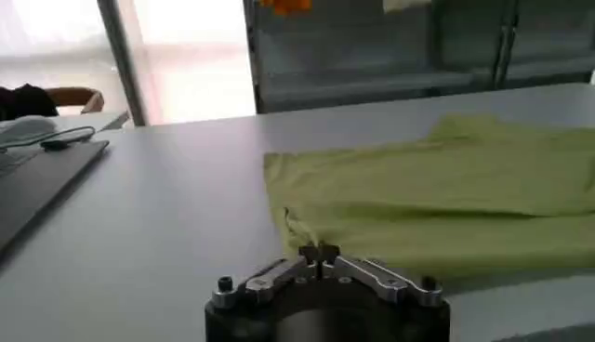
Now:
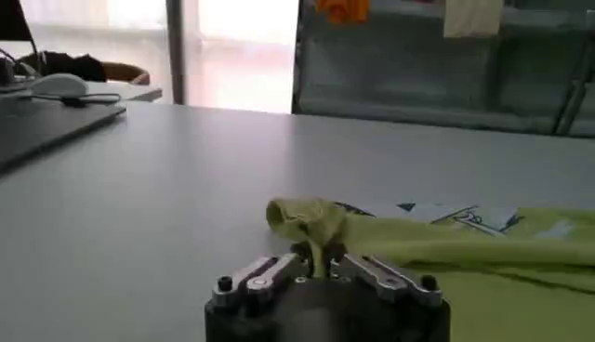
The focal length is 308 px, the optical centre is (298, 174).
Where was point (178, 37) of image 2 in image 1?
[122, 50]
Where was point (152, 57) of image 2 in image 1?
[101, 75]
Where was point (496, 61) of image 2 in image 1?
[435, 23]
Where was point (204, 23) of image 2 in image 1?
[147, 31]
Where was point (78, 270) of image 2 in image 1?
[145, 290]
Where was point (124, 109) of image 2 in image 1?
[107, 141]
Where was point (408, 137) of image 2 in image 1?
[370, 116]
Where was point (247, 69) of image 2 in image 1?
[201, 70]
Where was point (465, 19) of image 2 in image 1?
out of view
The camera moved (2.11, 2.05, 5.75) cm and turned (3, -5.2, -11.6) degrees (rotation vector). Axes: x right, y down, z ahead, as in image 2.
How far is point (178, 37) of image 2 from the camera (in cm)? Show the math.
Same point in image 1: (122, 50)
Lens distortion: small
Corrected for the turn = (122, 50) rotated by (-3, 5.2, 11.6) degrees = (185, 45)
Shift in y = 45 − 37 = 8 px, too small to triangulate
Depth by eye ≈ 166.0 cm
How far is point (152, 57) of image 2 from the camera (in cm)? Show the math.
Same point in image 1: (101, 75)
Lens distortion: small
Corrected for the turn = (101, 75) rotated by (-3, 5.2, 11.6) degrees = (161, 64)
Shift in x = 161 − 152 = 9 px, too small to triangulate
Depth by eye ≈ 173.1 cm
